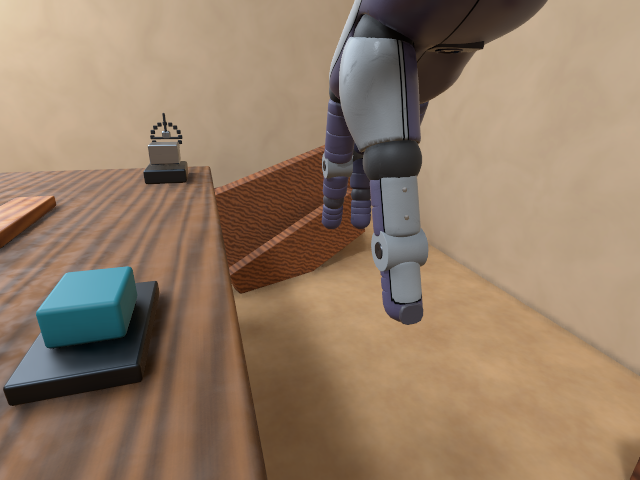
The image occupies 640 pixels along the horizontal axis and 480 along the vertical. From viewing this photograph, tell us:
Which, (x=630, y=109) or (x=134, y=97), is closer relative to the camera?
(x=630, y=109)

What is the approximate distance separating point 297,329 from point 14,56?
2762 millimetres

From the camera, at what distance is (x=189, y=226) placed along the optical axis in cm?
86.6

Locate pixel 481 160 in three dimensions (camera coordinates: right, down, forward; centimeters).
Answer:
(102.1, -50.3, 230.3)

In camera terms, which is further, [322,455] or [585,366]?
[585,366]

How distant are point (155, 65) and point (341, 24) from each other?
5.132 ft

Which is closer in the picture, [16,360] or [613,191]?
[16,360]

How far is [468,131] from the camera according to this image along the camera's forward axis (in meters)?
2.391

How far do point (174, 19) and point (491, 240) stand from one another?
2.779 m

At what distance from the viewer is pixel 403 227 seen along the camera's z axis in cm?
15.0

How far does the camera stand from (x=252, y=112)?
314.1cm

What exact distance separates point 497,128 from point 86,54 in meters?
2.890

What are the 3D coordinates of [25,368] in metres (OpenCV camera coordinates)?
(-0.299, 0.131, 0.370)

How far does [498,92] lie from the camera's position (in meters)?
2.123

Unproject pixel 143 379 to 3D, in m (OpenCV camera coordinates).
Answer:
(-0.191, 0.151, 0.393)

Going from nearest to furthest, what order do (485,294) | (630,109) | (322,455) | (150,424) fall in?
1. (150,424)
2. (322,455)
3. (630,109)
4. (485,294)

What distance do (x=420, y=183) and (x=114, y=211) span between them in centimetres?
246.4

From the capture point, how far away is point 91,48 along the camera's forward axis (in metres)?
2.660

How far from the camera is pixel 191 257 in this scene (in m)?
0.697

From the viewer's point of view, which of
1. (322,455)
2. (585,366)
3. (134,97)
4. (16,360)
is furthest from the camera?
(134,97)

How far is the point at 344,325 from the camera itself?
1.852 m

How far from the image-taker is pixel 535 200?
76.80 inches

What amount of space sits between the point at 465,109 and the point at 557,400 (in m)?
1.782
